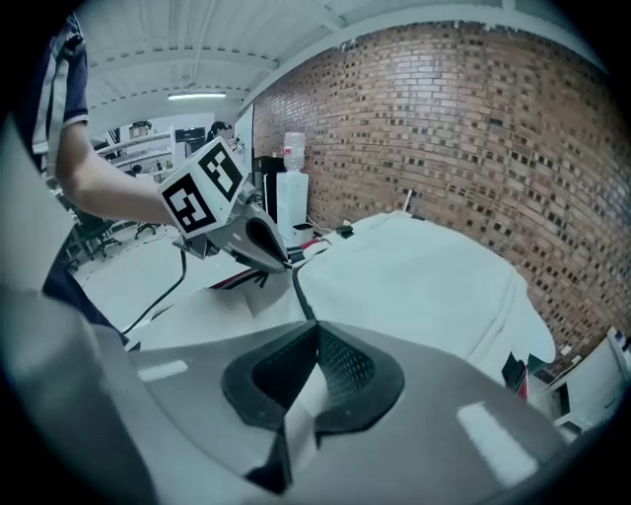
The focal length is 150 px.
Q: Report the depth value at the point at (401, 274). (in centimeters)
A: 17.4 cm
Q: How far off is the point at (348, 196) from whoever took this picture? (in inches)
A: 57.6 in
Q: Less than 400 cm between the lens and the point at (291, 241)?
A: yes
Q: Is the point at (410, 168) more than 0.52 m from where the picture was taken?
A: yes
